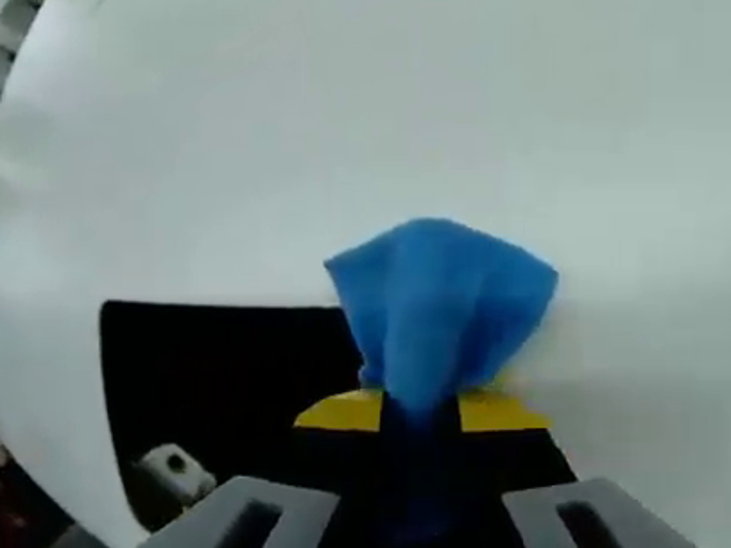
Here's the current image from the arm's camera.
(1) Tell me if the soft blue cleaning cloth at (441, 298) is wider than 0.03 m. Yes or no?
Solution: yes
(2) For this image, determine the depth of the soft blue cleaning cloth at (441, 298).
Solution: about 0.101 m
